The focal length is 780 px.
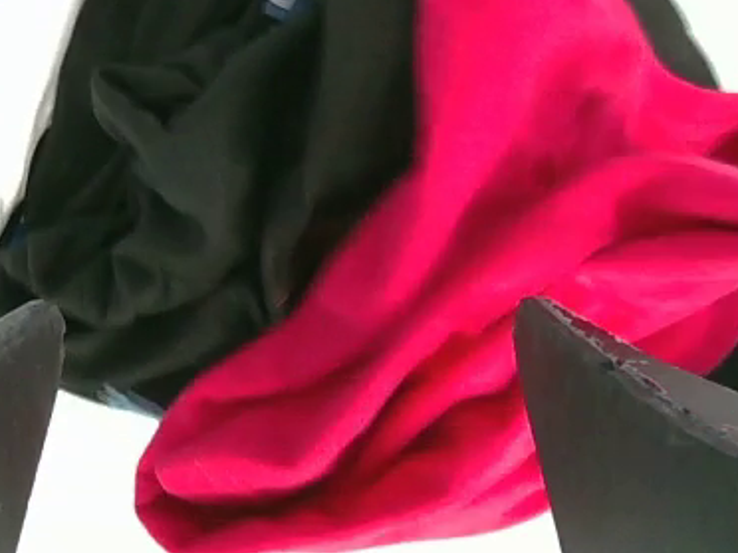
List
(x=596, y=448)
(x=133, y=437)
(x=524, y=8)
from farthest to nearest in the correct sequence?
(x=133, y=437), (x=524, y=8), (x=596, y=448)

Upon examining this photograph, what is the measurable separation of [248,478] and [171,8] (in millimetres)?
123

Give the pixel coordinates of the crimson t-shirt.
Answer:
[548,141]

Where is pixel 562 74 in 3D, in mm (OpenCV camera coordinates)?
(44, -46, 178)

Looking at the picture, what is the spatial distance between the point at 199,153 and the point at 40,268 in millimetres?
58

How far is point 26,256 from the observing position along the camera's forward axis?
7.87 inches

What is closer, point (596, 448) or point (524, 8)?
point (596, 448)

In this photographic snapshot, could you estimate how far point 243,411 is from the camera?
19.4 centimetres

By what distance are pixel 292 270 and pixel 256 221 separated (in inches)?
0.59

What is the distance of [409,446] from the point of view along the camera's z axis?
0.20 m

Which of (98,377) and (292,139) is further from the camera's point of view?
(98,377)

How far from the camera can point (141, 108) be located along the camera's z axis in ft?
0.58

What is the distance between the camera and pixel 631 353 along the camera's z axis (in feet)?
0.39

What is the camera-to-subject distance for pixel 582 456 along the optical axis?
0.12 m

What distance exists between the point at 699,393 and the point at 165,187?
0.405 ft

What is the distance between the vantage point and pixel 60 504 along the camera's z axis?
28.1 cm

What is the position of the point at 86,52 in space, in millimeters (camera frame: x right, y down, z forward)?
(-78, -62, 205)

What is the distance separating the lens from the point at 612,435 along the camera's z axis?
0.370 feet
